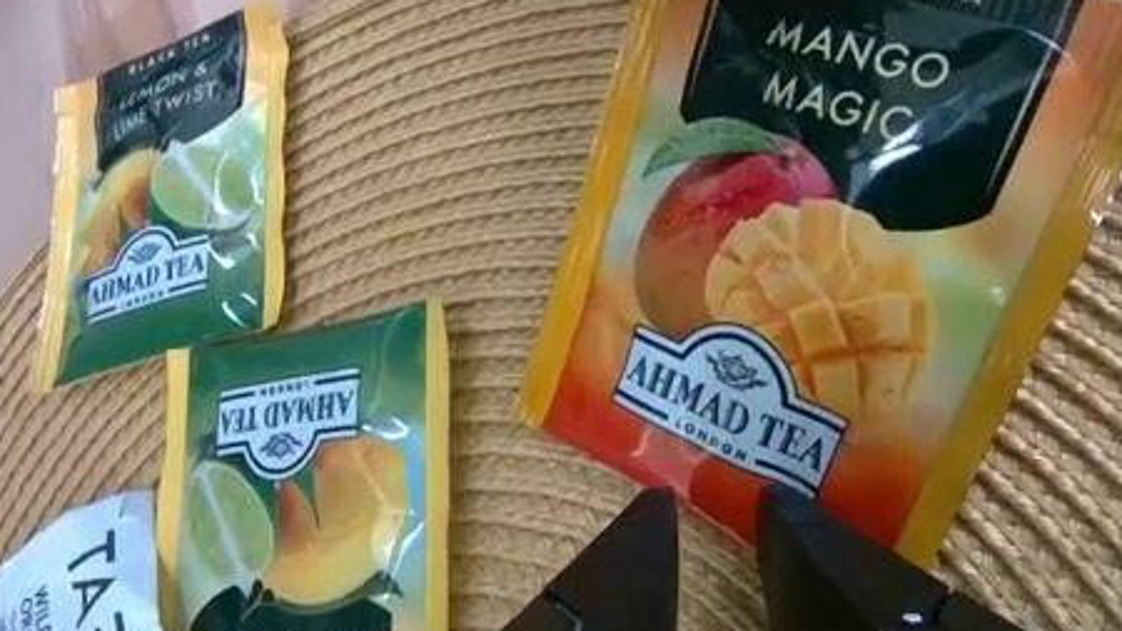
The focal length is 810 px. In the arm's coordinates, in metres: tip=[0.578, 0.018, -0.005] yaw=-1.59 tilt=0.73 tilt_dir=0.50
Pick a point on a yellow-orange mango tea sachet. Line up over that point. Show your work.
Yellow-orange mango tea sachet: at (866, 275)
Where the gripper would land: (737, 536)
Error right in the image ≈ 0.020 m
Error up in the image ≈ 0.031 m
Image right, in the arm's axes = (cos(yaw), sin(yaw)) = (cos(-1.59), sin(-1.59)) = (-0.019, -1.000)
Image up, in the arm's axes = (-sin(yaw), cos(yaw)) = (1.000, -0.019)
Move = error right · image right + error up · image up = 0.020 · (-0.019, -1.000) + 0.031 · (1.000, -0.019) = (0.031, -0.021) m
Target = tip + move = (0.578, 0.018) + (0.031, -0.021) = (0.609, -0.003) m
Length of the move = √(0.031² + (-0.021)²) = 0.037 m
Lined up before the move (within 0.02 m)? 0.037 ≥ 0.02, so no
